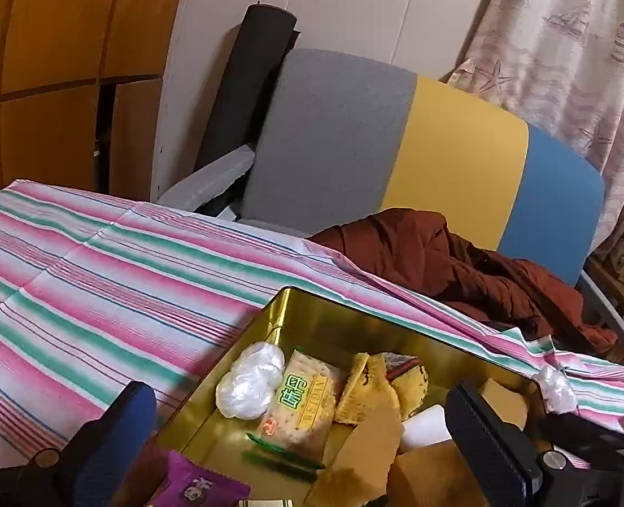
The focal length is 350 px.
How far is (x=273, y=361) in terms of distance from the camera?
0.255m

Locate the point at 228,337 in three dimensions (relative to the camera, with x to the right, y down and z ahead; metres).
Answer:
(-0.078, 0.079, 0.313)

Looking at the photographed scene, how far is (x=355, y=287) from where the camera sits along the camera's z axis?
442mm

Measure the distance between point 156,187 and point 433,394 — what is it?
4.480 ft

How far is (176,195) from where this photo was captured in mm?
600

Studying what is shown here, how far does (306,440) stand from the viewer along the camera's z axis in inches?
8.59

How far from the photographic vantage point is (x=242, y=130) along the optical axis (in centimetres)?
101.1

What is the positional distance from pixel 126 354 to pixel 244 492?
16.5 cm

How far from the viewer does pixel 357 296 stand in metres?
0.425

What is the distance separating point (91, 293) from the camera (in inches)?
12.18

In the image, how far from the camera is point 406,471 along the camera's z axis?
0.530 ft

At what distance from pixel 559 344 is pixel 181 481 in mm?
665

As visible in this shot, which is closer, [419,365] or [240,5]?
[419,365]

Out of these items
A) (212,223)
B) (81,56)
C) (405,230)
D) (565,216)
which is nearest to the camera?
(212,223)

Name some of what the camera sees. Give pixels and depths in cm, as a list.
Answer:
- cracker packet (305,409): 23.8 cm
- white plastic ball (248,387): 23.0 cm
- gold tin (296,302): 32.3 cm
- rust-red garment (460,276): 54.3 cm

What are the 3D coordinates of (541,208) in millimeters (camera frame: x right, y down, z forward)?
(701, -151, 888)

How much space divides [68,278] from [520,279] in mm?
713

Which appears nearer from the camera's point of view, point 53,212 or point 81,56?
point 53,212
